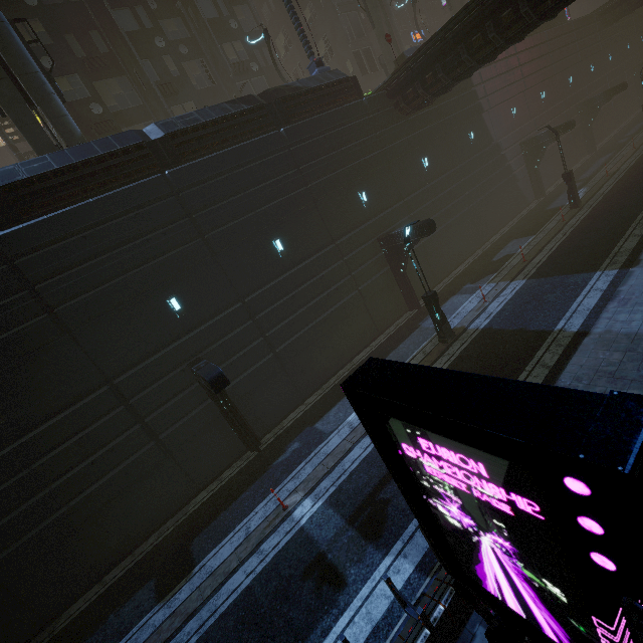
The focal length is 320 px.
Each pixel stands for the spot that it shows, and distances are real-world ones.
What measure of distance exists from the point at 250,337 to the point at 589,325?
43.0 ft

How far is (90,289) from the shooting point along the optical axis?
1180 cm

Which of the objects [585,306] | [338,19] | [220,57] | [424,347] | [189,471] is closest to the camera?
[585,306]

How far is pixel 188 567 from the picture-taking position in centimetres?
1043

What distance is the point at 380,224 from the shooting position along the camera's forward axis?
1866 cm

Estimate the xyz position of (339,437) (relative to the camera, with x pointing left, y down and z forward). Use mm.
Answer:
(-683, 4509, 12492)

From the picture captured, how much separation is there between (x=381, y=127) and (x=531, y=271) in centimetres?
1164

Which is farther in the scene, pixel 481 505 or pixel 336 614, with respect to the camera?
pixel 336 614

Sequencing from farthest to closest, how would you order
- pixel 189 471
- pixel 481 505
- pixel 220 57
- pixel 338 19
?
pixel 338 19 → pixel 220 57 → pixel 189 471 → pixel 481 505

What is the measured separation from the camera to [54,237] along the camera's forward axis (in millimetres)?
11094

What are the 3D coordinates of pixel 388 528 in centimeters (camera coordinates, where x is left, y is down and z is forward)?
(-173, 536, 830)

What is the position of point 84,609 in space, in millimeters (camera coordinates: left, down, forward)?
(8101, 9855, 11008)

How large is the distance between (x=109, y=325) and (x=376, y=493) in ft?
36.5

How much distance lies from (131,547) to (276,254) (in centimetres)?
1347

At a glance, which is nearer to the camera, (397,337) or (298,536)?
(298,536)

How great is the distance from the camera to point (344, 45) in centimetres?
2950

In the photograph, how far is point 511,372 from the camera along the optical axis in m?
11.1

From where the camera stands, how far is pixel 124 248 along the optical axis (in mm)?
12148

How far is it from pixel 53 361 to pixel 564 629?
14357 millimetres

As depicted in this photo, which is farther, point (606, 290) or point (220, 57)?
point (220, 57)

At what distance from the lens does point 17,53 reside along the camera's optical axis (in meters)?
13.8

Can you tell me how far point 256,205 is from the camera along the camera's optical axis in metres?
14.8

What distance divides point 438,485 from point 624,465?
79.3 inches
